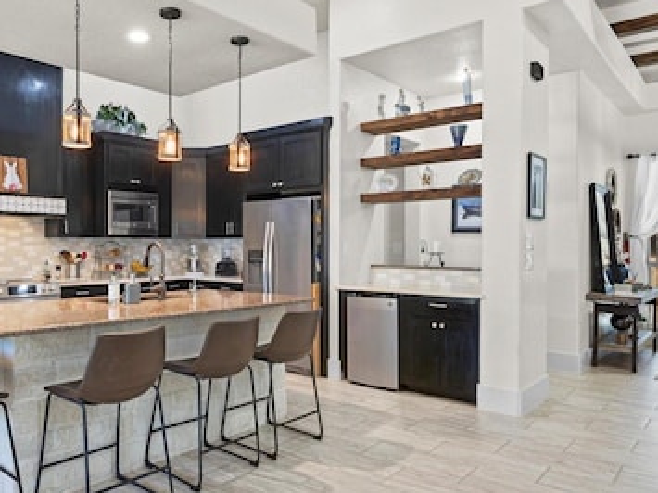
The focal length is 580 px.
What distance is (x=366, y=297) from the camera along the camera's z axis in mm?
5267

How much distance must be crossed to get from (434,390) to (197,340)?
7.33ft

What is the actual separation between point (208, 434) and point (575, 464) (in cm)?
217

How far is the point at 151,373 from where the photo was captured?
2.63 m

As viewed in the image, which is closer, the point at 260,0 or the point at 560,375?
the point at 260,0

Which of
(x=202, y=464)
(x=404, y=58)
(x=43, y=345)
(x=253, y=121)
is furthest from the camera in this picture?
(x=253, y=121)

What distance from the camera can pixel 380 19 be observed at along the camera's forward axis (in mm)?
5205

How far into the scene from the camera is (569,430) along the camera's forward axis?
4.27 meters

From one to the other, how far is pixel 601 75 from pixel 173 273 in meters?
5.02

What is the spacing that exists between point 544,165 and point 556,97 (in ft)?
4.72

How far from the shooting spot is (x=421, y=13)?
4987 mm

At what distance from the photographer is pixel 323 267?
18.3 feet

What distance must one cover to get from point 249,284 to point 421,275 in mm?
1786

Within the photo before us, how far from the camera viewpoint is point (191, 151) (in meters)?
6.63

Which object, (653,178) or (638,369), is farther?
(653,178)

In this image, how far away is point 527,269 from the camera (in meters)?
4.75

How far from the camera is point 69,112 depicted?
300 centimetres

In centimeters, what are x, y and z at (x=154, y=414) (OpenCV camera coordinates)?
(-100, 96, 320)

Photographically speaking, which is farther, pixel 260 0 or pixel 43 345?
pixel 260 0

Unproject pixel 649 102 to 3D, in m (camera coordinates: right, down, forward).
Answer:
(3.95, -1.81, 8.02)

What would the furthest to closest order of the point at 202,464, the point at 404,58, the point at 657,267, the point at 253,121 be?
1. the point at 657,267
2. the point at 253,121
3. the point at 404,58
4. the point at 202,464

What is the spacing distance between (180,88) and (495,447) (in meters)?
3.78

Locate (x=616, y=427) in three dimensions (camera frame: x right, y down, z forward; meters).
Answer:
(1.96, 1.26, 4.42)
